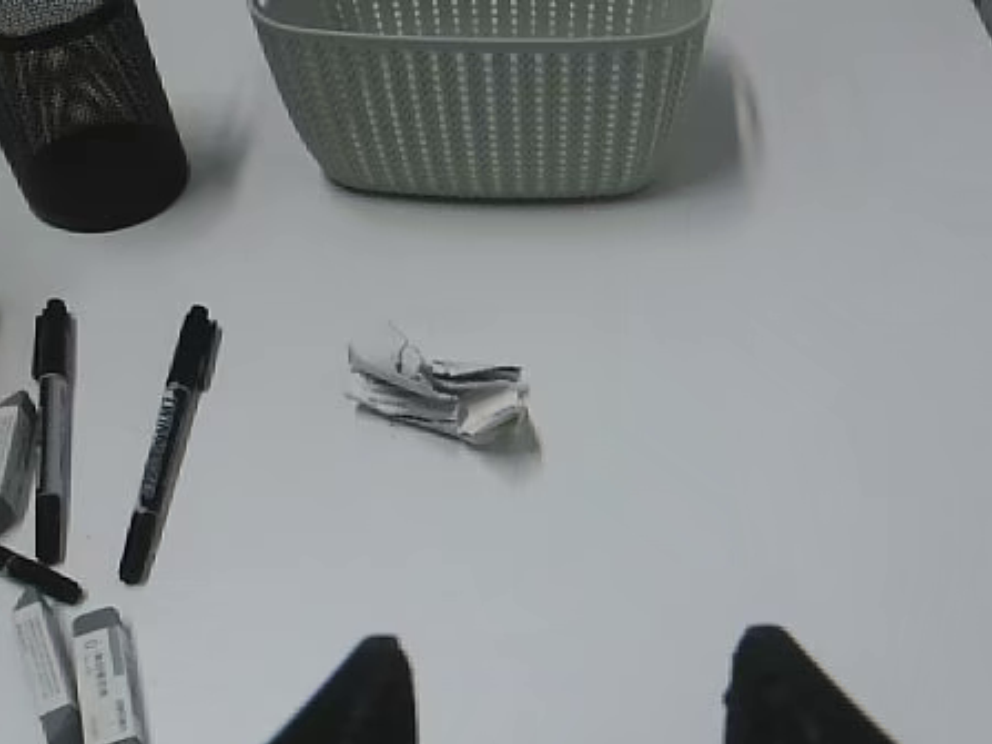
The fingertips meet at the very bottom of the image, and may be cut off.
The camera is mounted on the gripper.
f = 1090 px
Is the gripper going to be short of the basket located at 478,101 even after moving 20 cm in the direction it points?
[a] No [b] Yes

[b]

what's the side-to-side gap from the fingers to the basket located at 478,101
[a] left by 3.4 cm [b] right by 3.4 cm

[a]

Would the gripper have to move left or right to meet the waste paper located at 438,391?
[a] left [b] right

[a]

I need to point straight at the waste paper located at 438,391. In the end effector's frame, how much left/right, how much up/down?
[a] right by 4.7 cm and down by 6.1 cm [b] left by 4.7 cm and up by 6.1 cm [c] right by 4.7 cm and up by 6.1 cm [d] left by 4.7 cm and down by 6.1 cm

[d]

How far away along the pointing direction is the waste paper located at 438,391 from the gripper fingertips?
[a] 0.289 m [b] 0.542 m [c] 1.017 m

[a]

